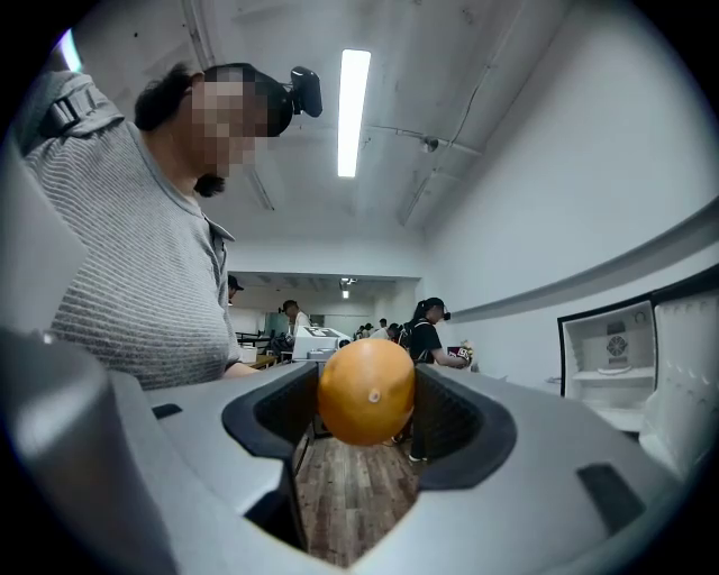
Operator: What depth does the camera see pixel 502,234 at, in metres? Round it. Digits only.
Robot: 1.37
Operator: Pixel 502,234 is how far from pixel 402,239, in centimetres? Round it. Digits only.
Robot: 175
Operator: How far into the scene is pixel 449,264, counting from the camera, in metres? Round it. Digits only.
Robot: 2.30
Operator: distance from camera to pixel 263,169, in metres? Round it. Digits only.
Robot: 1.99
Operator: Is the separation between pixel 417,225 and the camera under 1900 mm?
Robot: No
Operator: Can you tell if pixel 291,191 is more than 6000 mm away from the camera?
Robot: No
